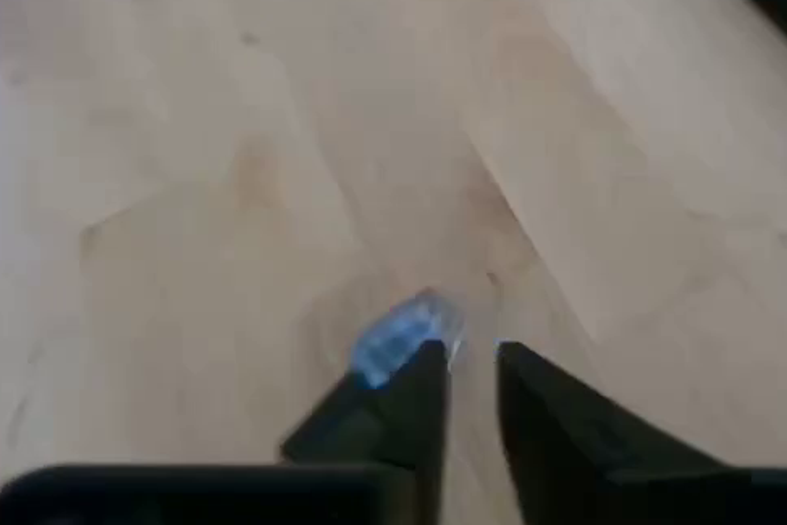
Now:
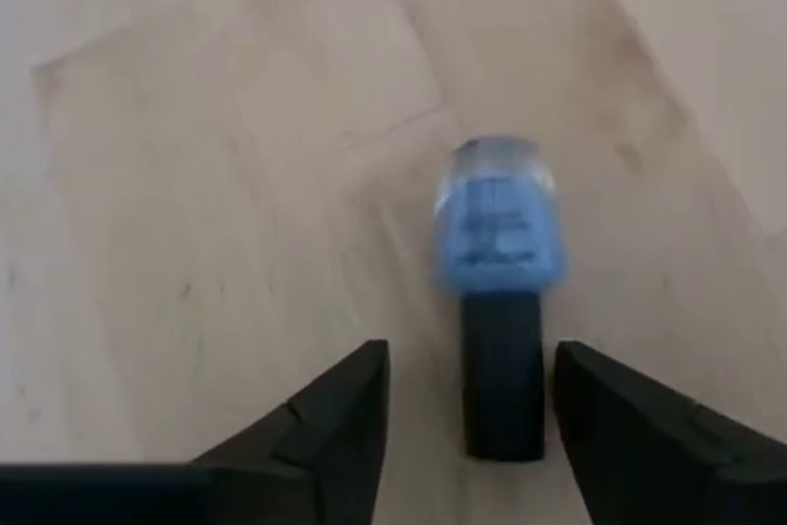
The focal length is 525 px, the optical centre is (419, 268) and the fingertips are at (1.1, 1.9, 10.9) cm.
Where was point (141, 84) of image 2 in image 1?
[155, 240]
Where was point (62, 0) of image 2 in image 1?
[101, 182]
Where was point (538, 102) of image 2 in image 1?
[433, 246]
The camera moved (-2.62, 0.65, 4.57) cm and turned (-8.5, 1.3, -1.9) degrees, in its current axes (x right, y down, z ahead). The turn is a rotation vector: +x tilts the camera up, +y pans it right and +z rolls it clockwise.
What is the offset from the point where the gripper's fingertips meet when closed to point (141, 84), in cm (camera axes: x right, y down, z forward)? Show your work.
Match in image 1: (155, 240)
Lens distortion: small
Without the rotation = (155, 240) rotated by (8.5, -1.3, 1.9) degrees = (137, 151)
Disparity in y = 151 - 84 = 67 px
Pixels from centre = 151 - 268 = -117 px
Depth = (focal length * move down - pixels from centre * move ahead) / disparity = (525 * 0.65 - (-117) * 4.57) / 67 = (341.25 - (-534.69)) / 67 = 875.94 / 67 = 13.1 cm
Right of the camera = (x - centre x) * depth / focal length = (141 - 419) * 13.1 / 525 = -6.9 cm
Down from the camera = (y - centre y) * depth / focal length = (84 - 268) * 13.1 / 525 = -4.6 cm
Offset = (right, down, depth) - fingertips = (-6.9, -4.6, 13.1) - (1.1, 1.9, 10.9) = (-8.0, -6.5, 2.2) cm
Between the fingers? no
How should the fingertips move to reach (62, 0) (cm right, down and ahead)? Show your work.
Match in image 1: (101, 182)
Lens distortion: small
Without the rotation = (101, 182) rotated by (8.5, -1.3, 1.9) degrees = (76, 86)
Disparity in y = 86 - 0 = 86 px
Pixels from centre = 86 - 268 = -182 px
Depth = (focal length * move down - pixels from centre * move ahead) / disparity = (525 * 0.65 - (-182) * 4.57) / 86 = (341.25 - (-831.74)) / 86 = 1172.99 / 86 = 13.6 cm
Right of the camera: about -9.4 cm
Down from the camera: about -7.0 cm
Offset = (right, down, depth) - fingertips = (-9.4, -7.0, 13.6) - (1.1, 1.9, 10.9) = (-10.5, -8.9, 2.7) cm
Between the fingers? no
